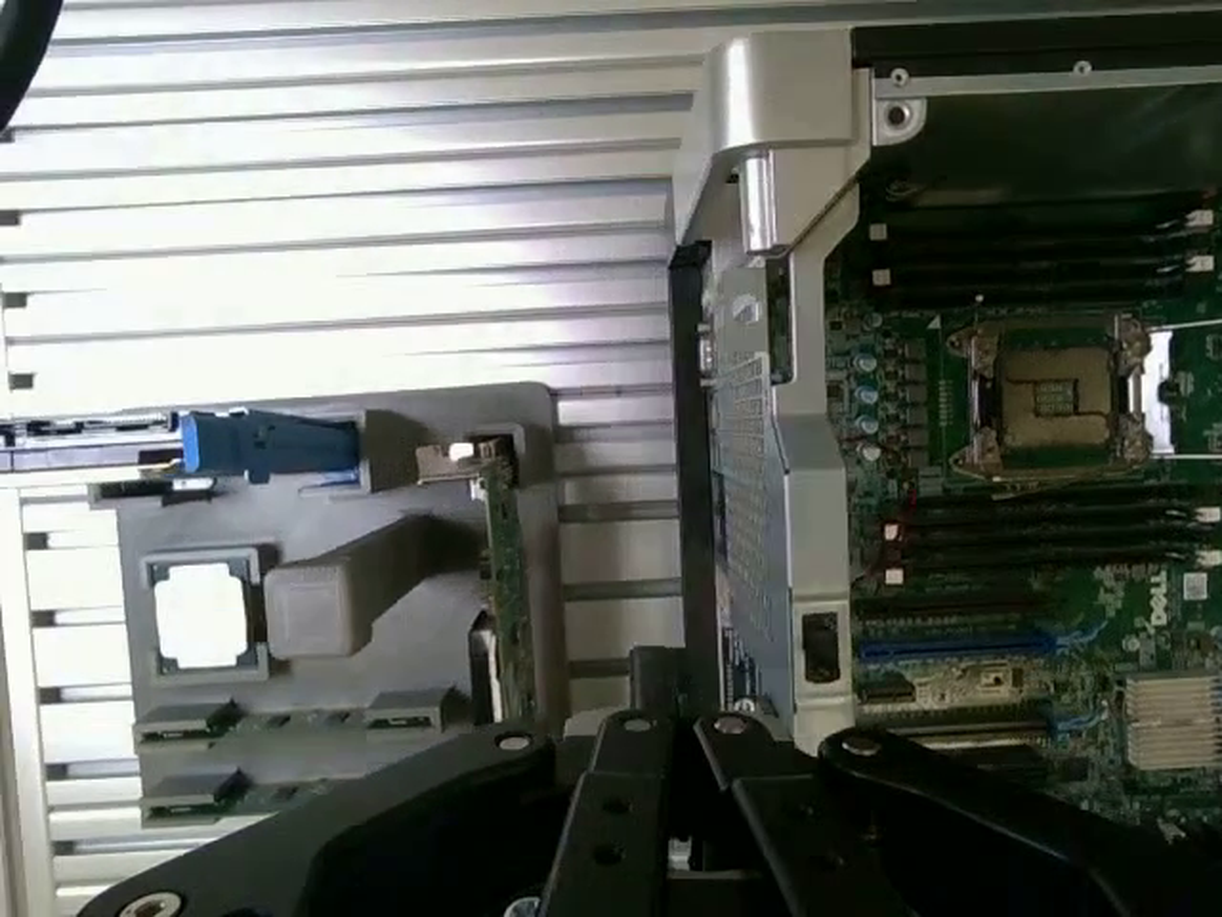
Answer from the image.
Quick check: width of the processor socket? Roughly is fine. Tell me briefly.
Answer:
roughly 8 cm
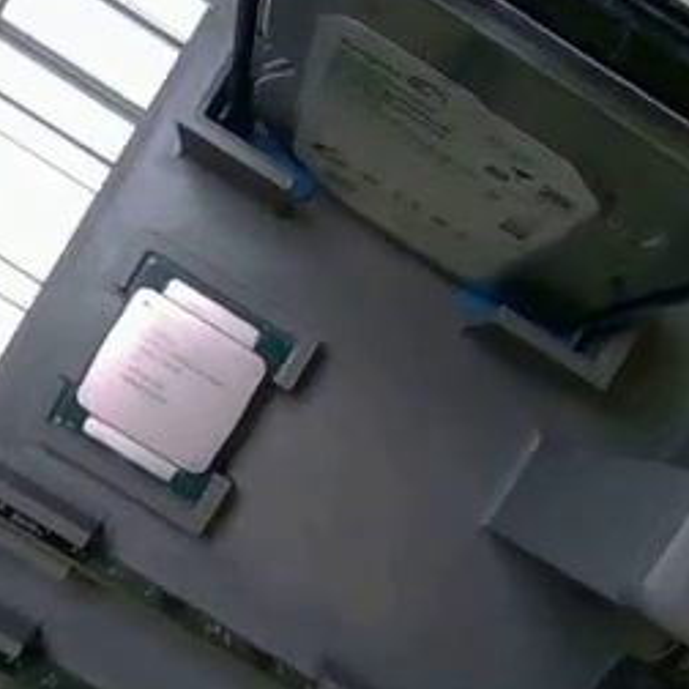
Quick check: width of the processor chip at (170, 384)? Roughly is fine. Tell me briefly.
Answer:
roughly 4 cm
